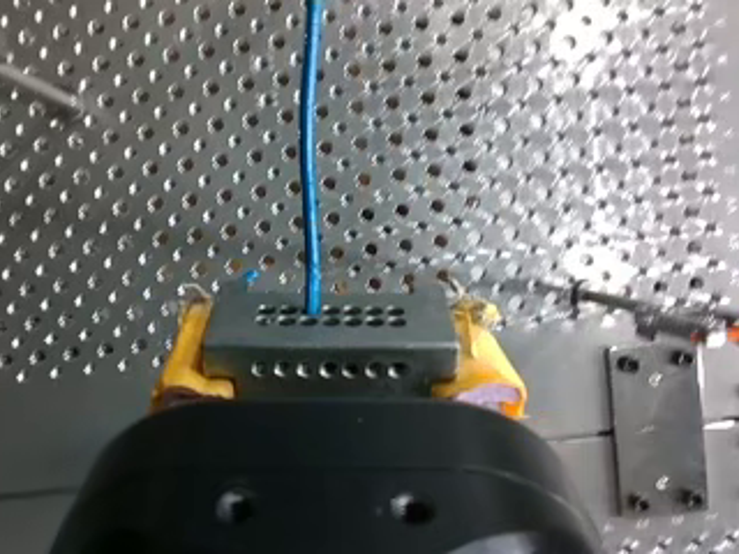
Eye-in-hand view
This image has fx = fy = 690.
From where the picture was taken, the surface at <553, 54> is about 40.3 cm away.
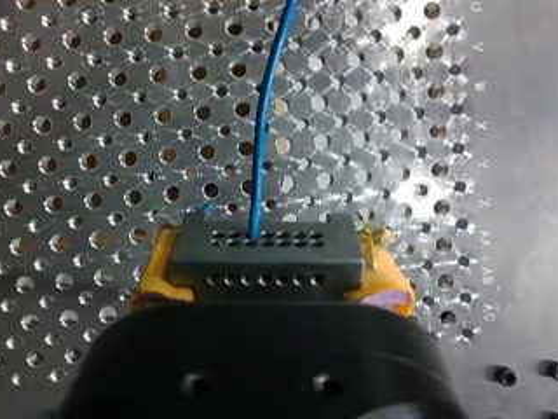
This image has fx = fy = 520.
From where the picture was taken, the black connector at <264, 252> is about 11.8 cm away.
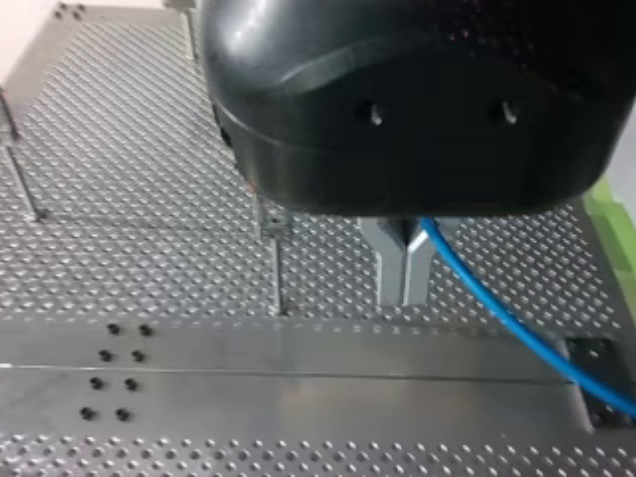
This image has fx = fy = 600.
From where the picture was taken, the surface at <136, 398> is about 54.9 cm away.
